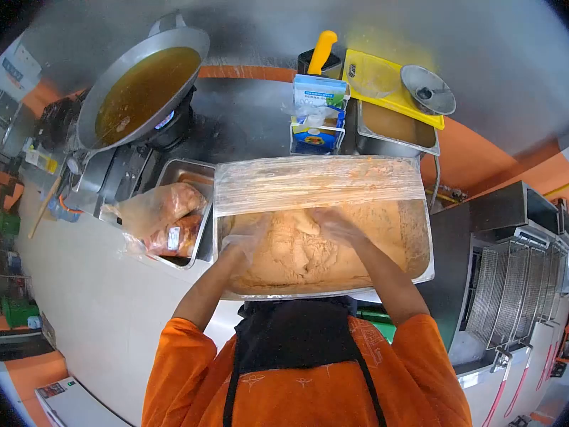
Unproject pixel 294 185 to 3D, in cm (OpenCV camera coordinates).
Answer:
(2.2, -6.3, 49.1)

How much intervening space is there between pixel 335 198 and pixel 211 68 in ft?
2.852

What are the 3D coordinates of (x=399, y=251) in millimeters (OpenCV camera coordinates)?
(334, 110, 567)

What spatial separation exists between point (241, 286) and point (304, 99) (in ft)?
1.563

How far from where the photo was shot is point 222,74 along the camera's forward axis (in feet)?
2.756

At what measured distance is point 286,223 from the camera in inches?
22.09

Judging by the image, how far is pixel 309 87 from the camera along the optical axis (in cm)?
43.7

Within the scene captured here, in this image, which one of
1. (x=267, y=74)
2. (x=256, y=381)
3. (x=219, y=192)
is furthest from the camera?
(x=267, y=74)

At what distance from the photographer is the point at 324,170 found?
49.7 cm

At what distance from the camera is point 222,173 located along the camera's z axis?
505 millimetres

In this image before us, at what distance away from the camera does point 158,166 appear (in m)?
0.718

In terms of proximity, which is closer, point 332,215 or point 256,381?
point 256,381

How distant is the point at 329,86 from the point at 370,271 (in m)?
0.414

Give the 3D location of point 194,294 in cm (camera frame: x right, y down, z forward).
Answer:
(-16.1, 14.3, 34.7)

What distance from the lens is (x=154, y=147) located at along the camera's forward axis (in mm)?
671

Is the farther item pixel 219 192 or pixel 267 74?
pixel 267 74

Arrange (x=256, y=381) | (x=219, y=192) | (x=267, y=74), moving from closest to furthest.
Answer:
(x=256, y=381)
(x=219, y=192)
(x=267, y=74)

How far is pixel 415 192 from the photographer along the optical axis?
1.581ft

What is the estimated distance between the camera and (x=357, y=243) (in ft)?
1.456

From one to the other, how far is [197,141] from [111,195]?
0.453 meters

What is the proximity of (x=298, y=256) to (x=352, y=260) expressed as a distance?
197 millimetres

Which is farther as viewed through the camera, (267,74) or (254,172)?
(267,74)

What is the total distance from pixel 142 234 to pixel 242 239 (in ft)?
1.098
